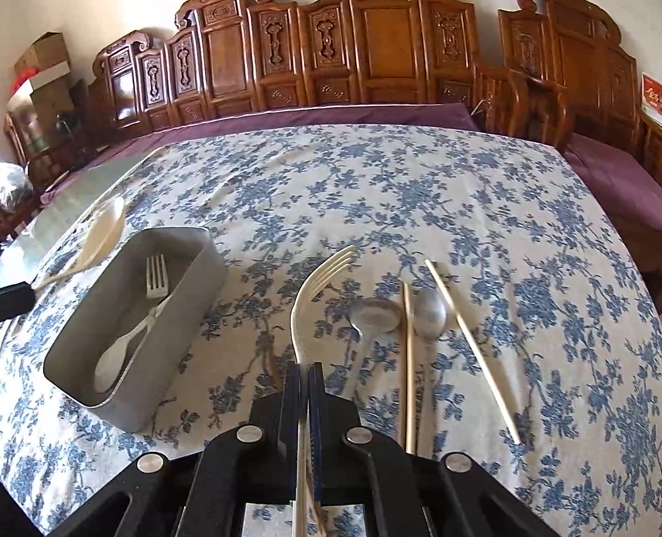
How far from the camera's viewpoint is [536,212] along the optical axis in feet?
1.193

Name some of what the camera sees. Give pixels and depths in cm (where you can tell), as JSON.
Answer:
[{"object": "metal fork", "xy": [156, 277], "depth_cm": 31.7}, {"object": "white spoon", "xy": [116, 354], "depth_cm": 24.6}, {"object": "cream plastic fork", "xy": [311, 293]}, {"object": "bamboo chopstick", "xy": [408, 359], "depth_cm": 23.3}, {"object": "carved wooden bench", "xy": [357, 46], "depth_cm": 102.6}, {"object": "tablecloth", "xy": [408, 195], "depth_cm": 40.5}]

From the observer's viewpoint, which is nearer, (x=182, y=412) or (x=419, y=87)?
(x=182, y=412)

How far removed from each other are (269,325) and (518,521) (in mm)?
253

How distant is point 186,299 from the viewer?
0.842 feet

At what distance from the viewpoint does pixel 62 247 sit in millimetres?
452

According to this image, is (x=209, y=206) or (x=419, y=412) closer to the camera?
(x=419, y=412)

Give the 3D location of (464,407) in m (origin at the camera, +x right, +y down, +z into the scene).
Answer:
(0.100, 0.099, 0.202)

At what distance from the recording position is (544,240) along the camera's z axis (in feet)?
1.055

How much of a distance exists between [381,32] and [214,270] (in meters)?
1.190

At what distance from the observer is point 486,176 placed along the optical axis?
0.435 m

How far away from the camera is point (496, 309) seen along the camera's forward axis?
26.0cm

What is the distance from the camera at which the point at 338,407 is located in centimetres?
9.2

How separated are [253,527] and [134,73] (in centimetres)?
194.4

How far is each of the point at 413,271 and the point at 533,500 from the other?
0.768 feet

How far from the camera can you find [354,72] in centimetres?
108.7

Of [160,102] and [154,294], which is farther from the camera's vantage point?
[160,102]

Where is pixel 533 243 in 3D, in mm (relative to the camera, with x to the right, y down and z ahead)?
(241, -35, 320)
